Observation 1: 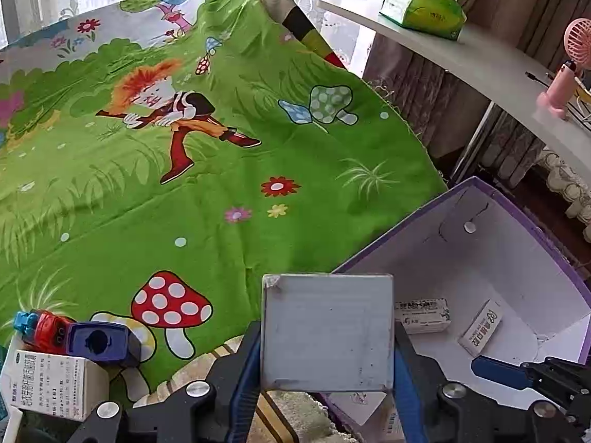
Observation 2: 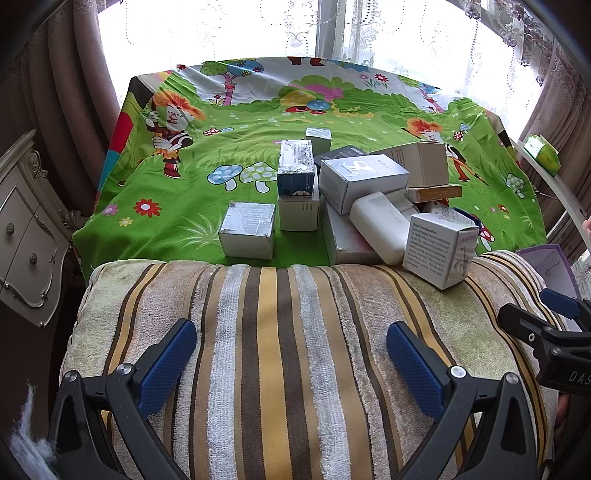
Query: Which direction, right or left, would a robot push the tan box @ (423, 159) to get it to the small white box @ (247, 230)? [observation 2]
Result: Left
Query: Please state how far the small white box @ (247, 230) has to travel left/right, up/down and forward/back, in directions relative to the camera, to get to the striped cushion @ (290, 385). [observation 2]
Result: 1 inch right, 3 inches down, 4 inches back
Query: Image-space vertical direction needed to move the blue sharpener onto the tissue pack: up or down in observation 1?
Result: Up
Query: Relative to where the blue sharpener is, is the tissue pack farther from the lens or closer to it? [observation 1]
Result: Farther
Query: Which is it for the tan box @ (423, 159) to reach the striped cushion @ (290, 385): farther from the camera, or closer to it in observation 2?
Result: Closer
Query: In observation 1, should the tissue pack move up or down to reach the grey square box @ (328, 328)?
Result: Down
